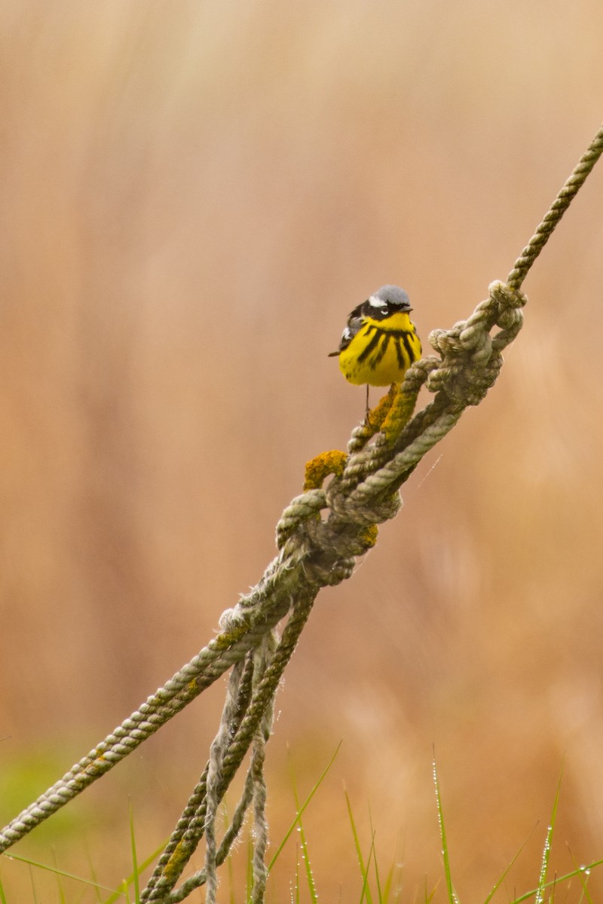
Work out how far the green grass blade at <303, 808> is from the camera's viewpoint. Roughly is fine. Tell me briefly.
The green grass blade at <303, 808> has a depth from the camera of 79 cm.
